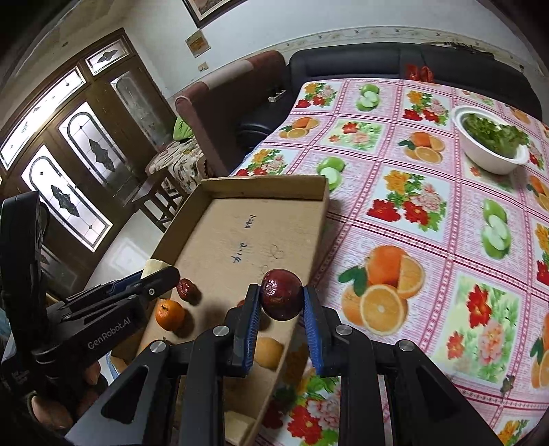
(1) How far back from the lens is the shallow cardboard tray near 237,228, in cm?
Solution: 27.6 centimeters
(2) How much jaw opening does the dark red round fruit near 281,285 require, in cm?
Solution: 2.2 centimeters
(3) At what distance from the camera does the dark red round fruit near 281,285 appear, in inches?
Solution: 4.3 inches
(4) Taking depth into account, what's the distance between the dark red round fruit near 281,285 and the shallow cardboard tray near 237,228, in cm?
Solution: 18.1 centimeters
